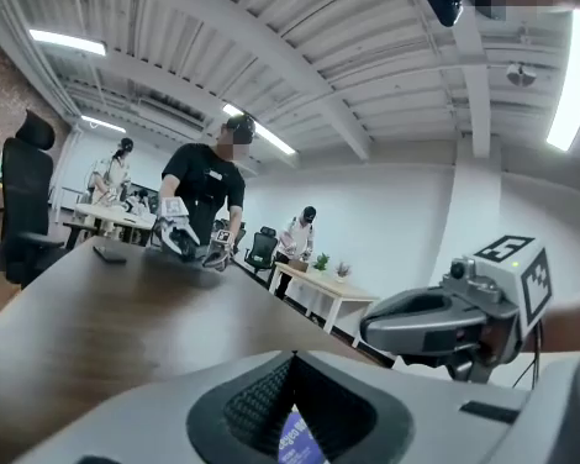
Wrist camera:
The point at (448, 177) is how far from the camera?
around 1.95 m
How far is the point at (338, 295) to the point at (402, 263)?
around 1.15 m
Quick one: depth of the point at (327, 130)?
around 2.97 m
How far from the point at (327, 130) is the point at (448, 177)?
around 1.97 m
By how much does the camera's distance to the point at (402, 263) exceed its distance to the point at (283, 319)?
around 1.53 m
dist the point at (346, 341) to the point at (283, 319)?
around 2.25 m
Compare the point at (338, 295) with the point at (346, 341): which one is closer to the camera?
the point at (338, 295)
